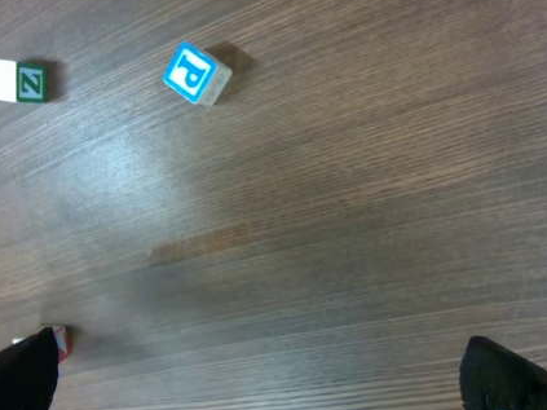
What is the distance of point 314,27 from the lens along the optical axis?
10.73 inches

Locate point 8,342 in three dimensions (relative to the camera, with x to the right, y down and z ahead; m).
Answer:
(-0.256, 0.132, 0.394)

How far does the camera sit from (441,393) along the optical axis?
0.971ft

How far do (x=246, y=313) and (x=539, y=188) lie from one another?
0.706 feet

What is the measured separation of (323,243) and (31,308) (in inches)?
11.03

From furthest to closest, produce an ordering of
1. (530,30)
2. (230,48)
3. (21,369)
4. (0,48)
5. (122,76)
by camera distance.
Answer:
(0,48), (122,76), (230,48), (530,30), (21,369)

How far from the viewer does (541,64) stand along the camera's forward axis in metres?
0.245

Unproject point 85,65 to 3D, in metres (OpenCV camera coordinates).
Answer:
(-0.146, -0.109, 0.319)

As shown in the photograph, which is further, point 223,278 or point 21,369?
point 223,278

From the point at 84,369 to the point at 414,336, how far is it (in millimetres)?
288

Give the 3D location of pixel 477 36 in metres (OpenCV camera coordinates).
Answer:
(0.121, -0.100, 0.251)

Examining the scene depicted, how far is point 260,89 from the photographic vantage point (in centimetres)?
28.9

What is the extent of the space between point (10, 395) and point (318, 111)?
241 mm

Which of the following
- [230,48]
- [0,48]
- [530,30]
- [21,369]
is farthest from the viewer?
[0,48]

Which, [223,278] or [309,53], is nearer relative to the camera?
[309,53]

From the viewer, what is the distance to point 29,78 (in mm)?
315

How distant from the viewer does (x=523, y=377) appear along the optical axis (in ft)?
0.248

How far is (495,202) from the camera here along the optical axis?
0.869 ft

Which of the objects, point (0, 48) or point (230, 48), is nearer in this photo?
point (230, 48)

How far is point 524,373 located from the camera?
0.248 ft

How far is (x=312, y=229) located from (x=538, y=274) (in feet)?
0.475

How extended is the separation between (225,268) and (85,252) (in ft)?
0.417

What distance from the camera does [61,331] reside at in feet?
1.205
